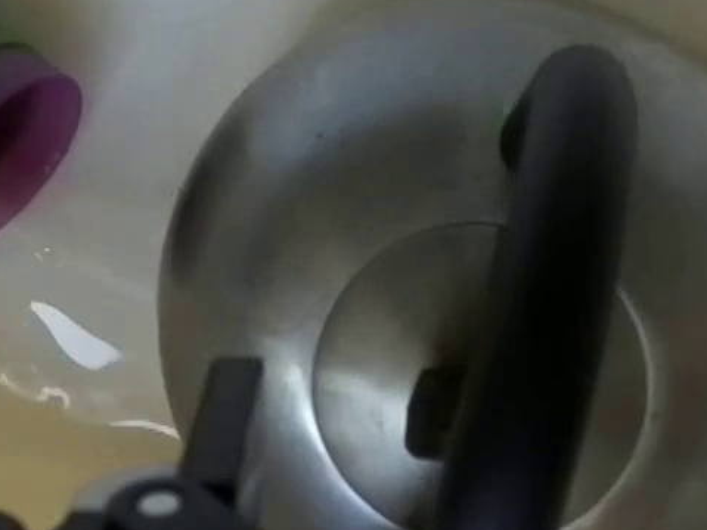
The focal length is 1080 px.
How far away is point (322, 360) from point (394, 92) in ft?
0.23

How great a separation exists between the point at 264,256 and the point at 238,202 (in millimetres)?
21

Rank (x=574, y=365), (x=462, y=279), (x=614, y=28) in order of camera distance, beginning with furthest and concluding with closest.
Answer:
1. (x=614, y=28)
2. (x=462, y=279)
3. (x=574, y=365)

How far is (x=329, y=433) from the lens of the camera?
25.9 centimetres

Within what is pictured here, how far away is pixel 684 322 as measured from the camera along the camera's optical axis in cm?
26.2

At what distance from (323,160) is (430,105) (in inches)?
1.19

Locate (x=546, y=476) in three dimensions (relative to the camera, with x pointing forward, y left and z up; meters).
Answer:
(0.149, -0.027, -0.029)

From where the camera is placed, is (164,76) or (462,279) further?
(164,76)

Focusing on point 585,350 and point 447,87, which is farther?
point 447,87

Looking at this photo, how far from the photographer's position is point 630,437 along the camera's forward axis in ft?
0.85

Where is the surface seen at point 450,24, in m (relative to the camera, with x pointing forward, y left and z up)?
(0.282, -0.025, 0.063)

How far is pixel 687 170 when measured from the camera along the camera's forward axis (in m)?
0.27

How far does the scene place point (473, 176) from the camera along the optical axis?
0.26 m

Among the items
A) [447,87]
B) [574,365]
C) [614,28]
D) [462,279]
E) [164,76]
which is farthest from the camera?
[164,76]

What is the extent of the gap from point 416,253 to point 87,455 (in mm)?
203

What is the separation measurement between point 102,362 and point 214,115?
0.329 ft

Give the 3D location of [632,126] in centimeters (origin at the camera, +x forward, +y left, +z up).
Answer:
(18.0, -4.6, 2.3)

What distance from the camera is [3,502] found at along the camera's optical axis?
410mm

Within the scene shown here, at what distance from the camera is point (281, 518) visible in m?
0.28

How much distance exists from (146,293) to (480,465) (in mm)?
258

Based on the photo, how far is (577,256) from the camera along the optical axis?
0.521 ft

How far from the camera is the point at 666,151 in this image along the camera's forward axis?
26.5 centimetres
